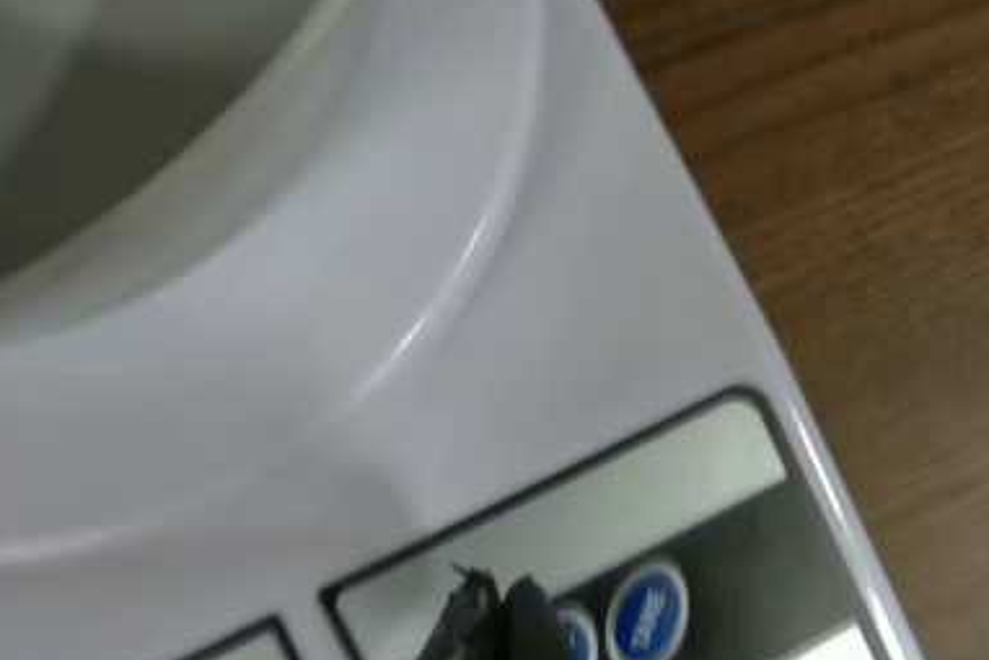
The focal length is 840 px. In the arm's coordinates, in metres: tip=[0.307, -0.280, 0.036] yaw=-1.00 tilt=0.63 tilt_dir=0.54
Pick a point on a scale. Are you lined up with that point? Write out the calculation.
Scale: pixel (120, 609)
Spot straight below the gripper: (506, 582)
Error right in the image ≈ -0.052 m
Error up in the image ≈ -0.001 m
Image right, in the arm's axes = (cos(yaw), sin(yaw)) = (cos(-1.00), sin(-1.00)) = (0.540, -0.841)
Image up, in the arm's axes = (-sin(yaw), cos(yaw)) = (0.841, 0.540)
Move = error right × image right + error up × image up = -0.052 × (0.540, -0.841) + (-0.001) × (0.841, 0.540) = (-0.029, 0.043) m
Target = tip + move = (0.307, -0.280) + (-0.029, 0.043) = (0.278, -0.237) m
Length of the move = √((-0.029)² + 0.043²) = 0.052 m
Lined up (within 0.02 m)? 0.052 ≥ 0.02, so no
